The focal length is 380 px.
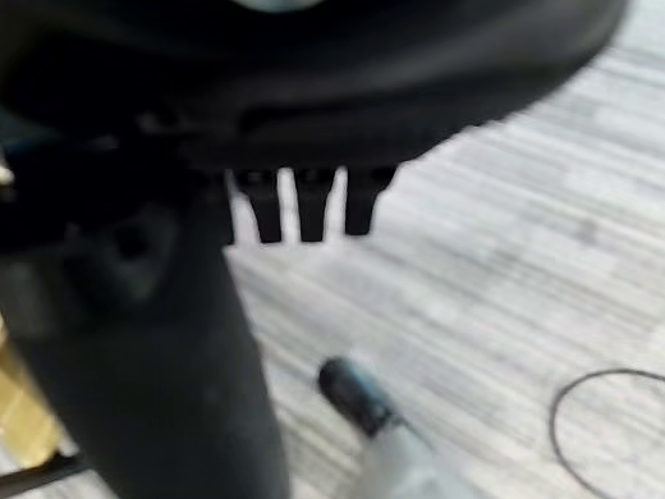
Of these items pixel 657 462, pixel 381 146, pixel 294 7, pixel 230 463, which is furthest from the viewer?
pixel 657 462

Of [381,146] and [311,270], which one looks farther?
[311,270]

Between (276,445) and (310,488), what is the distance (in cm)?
46.5

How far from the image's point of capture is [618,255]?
0.487 meters

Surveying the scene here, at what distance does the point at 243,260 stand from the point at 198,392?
1.689 ft

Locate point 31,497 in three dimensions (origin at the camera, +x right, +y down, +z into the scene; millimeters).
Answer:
(-469, 386, 565)

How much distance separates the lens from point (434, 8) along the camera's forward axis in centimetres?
4.4

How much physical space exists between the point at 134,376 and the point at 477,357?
19.15 inches

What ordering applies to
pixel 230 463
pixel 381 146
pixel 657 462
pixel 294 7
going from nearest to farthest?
pixel 294 7 < pixel 381 146 < pixel 230 463 < pixel 657 462

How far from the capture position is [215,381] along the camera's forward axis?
79 mm

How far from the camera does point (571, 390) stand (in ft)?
1.529

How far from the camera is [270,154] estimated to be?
64mm

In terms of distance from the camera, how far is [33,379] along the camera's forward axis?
0.070 meters

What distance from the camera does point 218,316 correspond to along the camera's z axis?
0.078m

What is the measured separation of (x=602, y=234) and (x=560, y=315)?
11.4 cm

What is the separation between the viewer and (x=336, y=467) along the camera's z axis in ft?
1.614

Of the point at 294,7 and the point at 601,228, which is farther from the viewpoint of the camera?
the point at 601,228

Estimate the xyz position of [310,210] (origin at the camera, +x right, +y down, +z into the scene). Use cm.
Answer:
(-0.7, -1.2, 11.6)

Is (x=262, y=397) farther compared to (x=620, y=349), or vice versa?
(x=620, y=349)

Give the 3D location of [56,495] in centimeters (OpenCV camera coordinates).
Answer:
(-42.0, 37.6, 55.7)

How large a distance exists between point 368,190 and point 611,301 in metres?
0.496

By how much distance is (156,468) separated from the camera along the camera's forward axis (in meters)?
0.081
